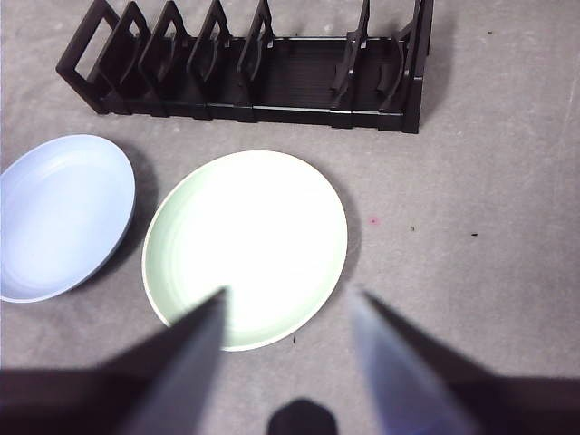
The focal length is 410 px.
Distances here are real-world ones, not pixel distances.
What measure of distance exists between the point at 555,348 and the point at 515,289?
0.052 meters

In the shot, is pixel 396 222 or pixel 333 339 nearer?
pixel 333 339

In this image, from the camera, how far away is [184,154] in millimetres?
474

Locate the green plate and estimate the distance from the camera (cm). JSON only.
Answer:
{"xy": [246, 245], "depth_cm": 40.9}

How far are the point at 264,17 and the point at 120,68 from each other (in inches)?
7.58

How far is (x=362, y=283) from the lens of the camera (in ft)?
1.215

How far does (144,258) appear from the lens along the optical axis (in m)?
0.399

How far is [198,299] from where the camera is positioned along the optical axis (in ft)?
1.298

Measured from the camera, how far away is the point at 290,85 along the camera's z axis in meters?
0.473

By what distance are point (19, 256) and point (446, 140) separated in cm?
47.8

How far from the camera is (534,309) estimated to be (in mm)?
333

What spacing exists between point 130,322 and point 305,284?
0.176m

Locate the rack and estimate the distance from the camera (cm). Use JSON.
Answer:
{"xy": [245, 67], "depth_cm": 42.2}

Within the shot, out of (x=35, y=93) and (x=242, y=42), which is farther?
(x=35, y=93)

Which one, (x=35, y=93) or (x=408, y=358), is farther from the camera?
(x=35, y=93)

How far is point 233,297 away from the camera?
1.275 feet

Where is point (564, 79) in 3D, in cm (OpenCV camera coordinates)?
(26.9, -13.8, 41.2)

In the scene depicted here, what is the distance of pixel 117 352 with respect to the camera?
0.390 m

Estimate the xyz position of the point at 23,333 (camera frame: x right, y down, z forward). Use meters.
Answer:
(-0.280, 0.120, 0.419)
